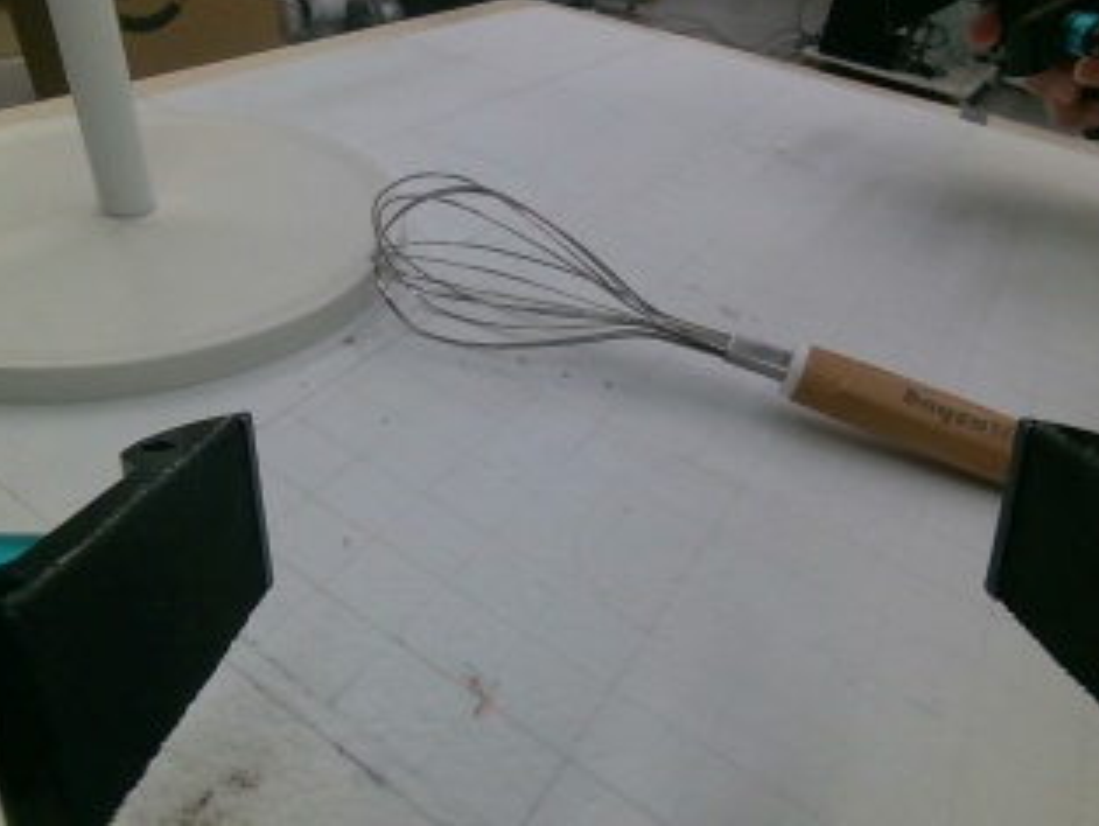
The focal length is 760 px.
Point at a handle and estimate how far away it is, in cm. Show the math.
Pixel: (946, 428)
Edge pixels: (894, 440), (916, 381)
Apparent size = √((916 - 894)² + (440 - 381)²) = 63 px
Real size ≈ 2.0 cm
Depth = focal length × real size / apparent size = 760 × 2.0 / 63 = 24.1 cm
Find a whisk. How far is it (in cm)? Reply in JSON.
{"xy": [498, 285], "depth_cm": 30.0}
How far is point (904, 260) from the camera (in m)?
0.360
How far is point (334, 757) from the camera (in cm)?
14.8
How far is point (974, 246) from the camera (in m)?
0.383
